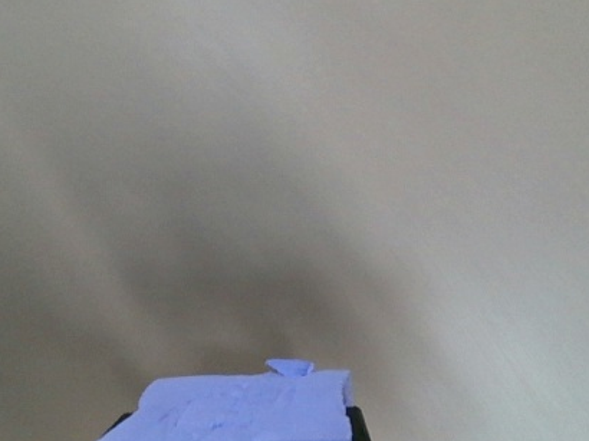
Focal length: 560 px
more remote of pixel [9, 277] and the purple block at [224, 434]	Pixel [9, 277]
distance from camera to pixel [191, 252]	265 millimetres
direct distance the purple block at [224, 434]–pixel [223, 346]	132 millimetres
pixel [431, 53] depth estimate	261 millimetres
